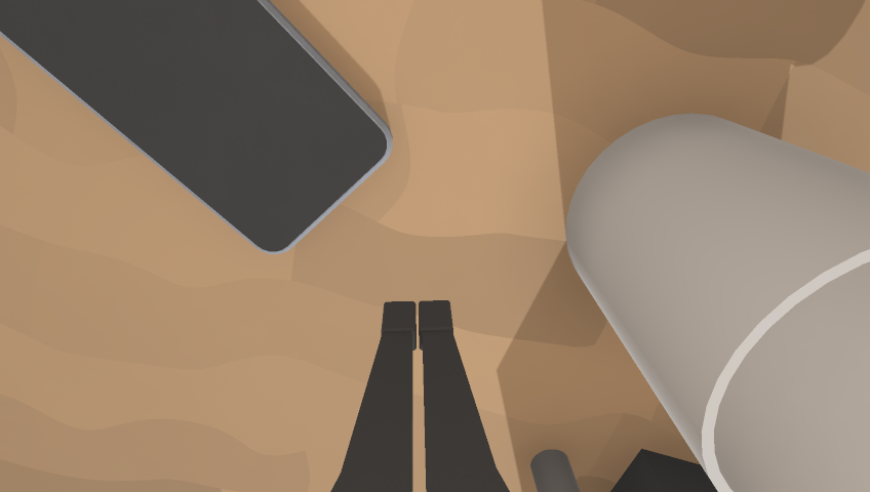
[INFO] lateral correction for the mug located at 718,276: right
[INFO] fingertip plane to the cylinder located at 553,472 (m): 0.06
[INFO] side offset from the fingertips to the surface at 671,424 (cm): 13 right
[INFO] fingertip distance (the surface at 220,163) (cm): 10
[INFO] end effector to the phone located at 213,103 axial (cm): 6
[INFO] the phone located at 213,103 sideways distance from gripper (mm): 72 left
